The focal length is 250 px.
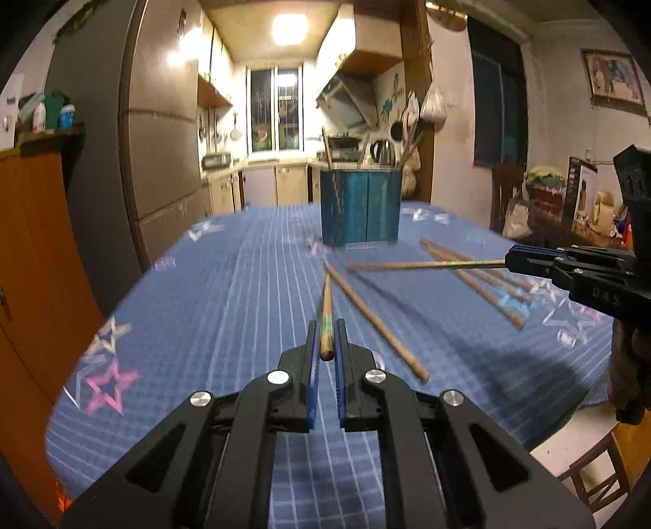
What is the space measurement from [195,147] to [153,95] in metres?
0.443

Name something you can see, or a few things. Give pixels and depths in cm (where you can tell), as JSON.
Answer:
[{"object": "wooden chopstick", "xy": [327, 310]}, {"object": "table", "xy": [195, 310], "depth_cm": 27.5}, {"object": "teal utensil holder", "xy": [359, 208], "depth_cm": 41.4}, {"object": "wooden chair", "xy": [633, 449]}]

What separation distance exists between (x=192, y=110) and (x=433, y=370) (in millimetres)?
1283

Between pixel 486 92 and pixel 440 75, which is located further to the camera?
pixel 486 92

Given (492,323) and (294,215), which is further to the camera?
(294,215)

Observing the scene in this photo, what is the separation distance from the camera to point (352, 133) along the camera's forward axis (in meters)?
2.540

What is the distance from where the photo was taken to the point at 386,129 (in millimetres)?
1846

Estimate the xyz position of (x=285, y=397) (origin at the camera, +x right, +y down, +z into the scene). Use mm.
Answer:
(-14, 41, 73)

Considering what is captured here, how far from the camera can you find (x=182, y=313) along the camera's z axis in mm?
267

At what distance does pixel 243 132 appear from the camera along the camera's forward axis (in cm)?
290.5

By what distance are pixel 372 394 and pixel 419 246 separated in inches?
16.21

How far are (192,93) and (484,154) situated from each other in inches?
74.13

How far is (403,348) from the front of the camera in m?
0.210

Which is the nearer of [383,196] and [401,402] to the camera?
[401,402]

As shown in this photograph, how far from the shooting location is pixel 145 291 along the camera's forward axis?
0.309 meters

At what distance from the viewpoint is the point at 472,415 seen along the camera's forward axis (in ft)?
0.180

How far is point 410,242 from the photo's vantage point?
0.464 metres

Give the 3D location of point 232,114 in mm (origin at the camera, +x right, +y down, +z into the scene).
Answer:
(-1287, -2099, 2735)
